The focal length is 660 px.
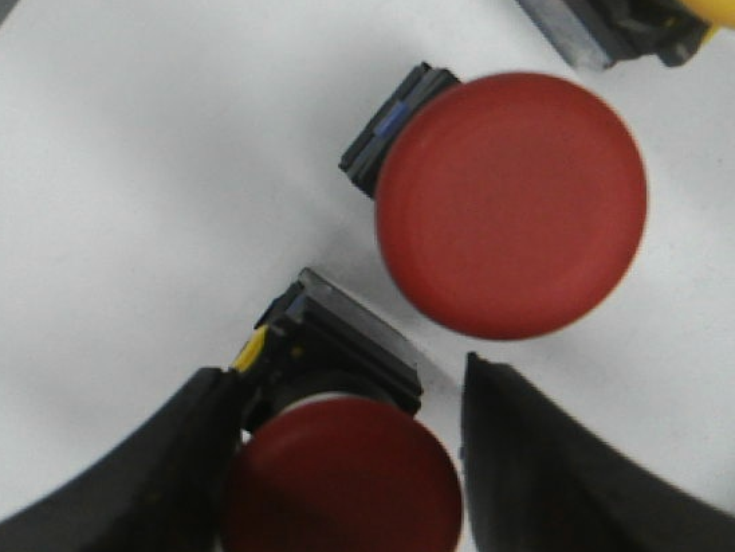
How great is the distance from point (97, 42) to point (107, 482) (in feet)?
0.369

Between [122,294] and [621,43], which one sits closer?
[621,43]

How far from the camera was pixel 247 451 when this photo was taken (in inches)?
3.91

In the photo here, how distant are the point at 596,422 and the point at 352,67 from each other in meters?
0.117

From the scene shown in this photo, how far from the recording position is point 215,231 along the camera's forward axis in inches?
6.53

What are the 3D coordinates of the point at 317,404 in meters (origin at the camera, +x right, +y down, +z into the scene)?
(-0.008, 0.019, 0.100)

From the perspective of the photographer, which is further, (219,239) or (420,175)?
(219,239)

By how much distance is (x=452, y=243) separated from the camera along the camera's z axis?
0.092 meters

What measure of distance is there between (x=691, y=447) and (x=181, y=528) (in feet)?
0.518

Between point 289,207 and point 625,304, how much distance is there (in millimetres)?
93

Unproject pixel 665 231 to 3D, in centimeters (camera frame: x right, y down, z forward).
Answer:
(7.8, -1.2, 17.5)

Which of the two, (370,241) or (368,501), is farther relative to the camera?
(370,241)

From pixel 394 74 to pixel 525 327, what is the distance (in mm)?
85

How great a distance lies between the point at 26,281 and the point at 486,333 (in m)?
0.124

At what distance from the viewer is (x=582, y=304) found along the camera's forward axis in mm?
97

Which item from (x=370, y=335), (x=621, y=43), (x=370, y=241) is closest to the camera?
(x=621, y=43)

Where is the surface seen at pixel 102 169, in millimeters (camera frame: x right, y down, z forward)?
(-65, -26, 160)

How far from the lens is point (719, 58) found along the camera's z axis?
0.538ft

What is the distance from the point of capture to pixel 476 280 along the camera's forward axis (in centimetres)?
9.4

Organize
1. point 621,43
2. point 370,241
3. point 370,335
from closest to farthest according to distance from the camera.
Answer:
point 621,43
point 370,335
point 370,241

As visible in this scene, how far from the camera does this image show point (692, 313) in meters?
0.181

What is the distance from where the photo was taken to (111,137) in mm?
158

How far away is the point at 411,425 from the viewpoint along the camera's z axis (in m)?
0.101
